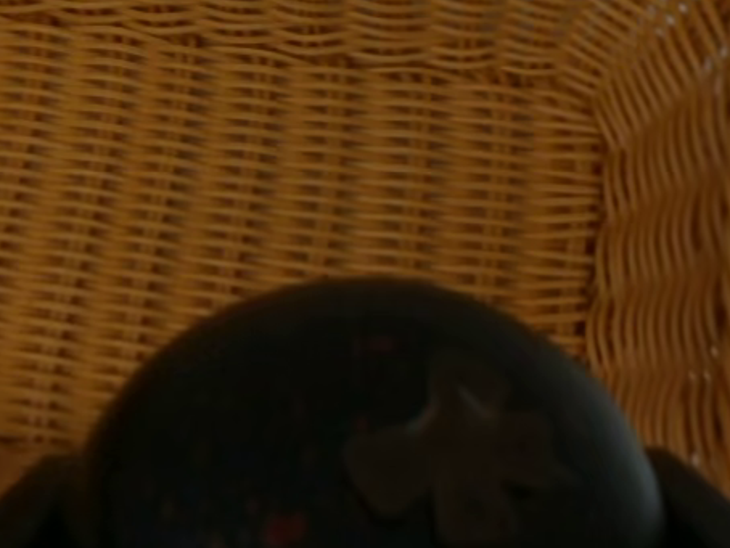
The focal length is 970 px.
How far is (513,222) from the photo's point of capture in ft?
0.977

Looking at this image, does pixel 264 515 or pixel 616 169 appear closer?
pixel 264 515

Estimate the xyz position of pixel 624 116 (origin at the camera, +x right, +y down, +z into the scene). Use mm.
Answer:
(78, -47, 294)

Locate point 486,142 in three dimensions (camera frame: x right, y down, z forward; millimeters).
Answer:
(38, -41, 304)

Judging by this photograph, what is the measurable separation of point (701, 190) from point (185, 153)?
0.508 feet

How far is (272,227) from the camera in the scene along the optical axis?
0.299 metres

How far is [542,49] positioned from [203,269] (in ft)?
0.410

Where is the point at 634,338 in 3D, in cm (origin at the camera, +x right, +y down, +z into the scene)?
(7.4, 1.8, 27.1)

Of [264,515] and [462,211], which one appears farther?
[462,211]

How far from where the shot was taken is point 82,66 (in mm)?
312

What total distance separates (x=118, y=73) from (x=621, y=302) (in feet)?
0.566

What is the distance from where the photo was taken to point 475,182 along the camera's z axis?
30.2cm

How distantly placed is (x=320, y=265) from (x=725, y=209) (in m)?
0.115

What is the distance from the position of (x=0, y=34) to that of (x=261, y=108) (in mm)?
89

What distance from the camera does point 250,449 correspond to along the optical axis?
0.269 feet

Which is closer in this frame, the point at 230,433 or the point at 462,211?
the point at 230,433

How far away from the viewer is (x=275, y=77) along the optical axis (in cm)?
31.4

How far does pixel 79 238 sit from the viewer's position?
11.76 inches

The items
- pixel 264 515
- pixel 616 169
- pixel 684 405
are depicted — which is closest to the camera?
pixel 264 515

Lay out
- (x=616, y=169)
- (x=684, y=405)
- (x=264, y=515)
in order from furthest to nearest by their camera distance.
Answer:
(x=616, y=169), (x=684, y=405), (x=264, y=515)

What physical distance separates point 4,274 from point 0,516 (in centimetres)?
21.5

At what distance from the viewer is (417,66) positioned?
0.311 meters

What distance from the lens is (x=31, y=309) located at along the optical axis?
0.295 m
